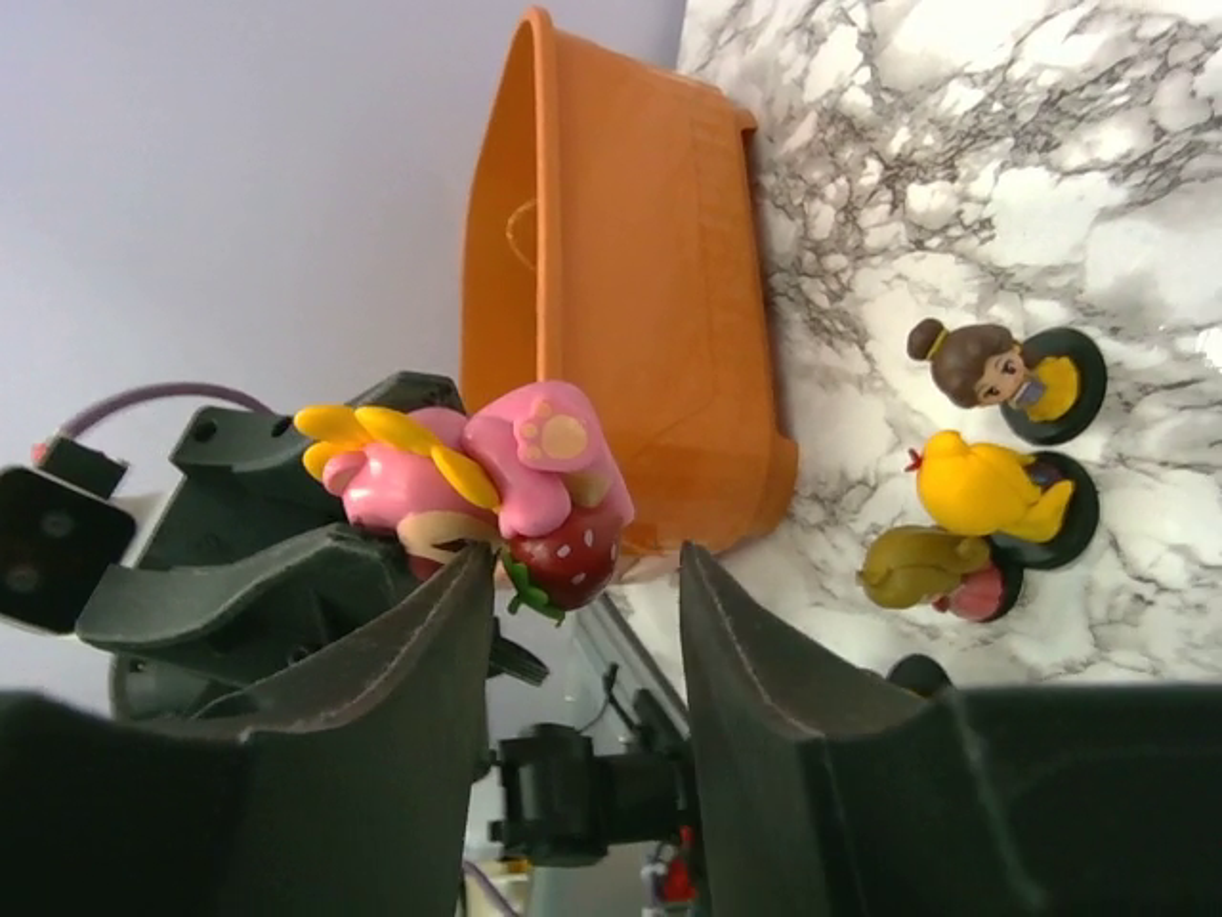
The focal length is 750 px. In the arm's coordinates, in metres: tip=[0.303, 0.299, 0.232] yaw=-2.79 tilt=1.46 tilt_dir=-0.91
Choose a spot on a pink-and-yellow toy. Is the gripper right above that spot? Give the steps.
Pink-and-yellow toy: at (520, 476)
Going straight down, the gripper lands at: (585, 561)
Error right in the picture ≈ 0.015 m (measured in the arm's xy plane; from this camera angle, the point appears left of the landing spot)
Error up in the picture ≈ 0.012 m
Picture right, in the arm's axes = (cos(yaw), sin(yaw)) = (cos(-2.79), sin(-2.79)) = (-0.939, -0.344)
Picture up, in the arm's axes = (-sin(yaw), cos(yaw)) = (0.344, -0.939)
Move = error right * picture right + error up * picture up = 0.015 * (-0.939, -0.344) + 0.012 * (0.344, -0.939) = (-0.010, -0.016) m
New position = tip + move = (0.303, 0.299) + (-0.010, -0.016) = (0.293, 0.283) m
Length of the move = sqrt((-0.010)^2 + (-0.016)^2) = 0.019 m
Lined up (within 0.02 m)? 0.019 < 0.02, so yes
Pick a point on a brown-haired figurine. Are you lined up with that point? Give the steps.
Brown-haired figurine: at (1045, 381)
Going straight down, the gripper lands at: (585, 561)
Error right in the picture ≈ -0.037 m (measured in the arm's xy plane; from this camera angle, the point appears right of the landing spot)
Error up in the picture ≈ 0.091 m
Picture right, in the arm's axes = (cos(yaw), sin(yaw)) = (cos(-2.79), sin(-2.79)) = (-0.939, -0.344)
Picture up, in the arm's axes = (-sin(yaw), cos(yaw)) = (0.344, -0.939)
Move = error right * picture right + error up * picture up = -0.037 * (-0.939, -0.344) + 0.091 * (0.344, -0.939) = (0.066, -0.073) m
New position = tip + move = (0.303, 0.299) + (0.066, -0.073) = (0.369, 0.226) m
Length of the move = sqrt(0.066^2 + (-0.073)^2) = 0.098 m
Lined up (within 0.02 m)? 0.098 >= 0.02, so no
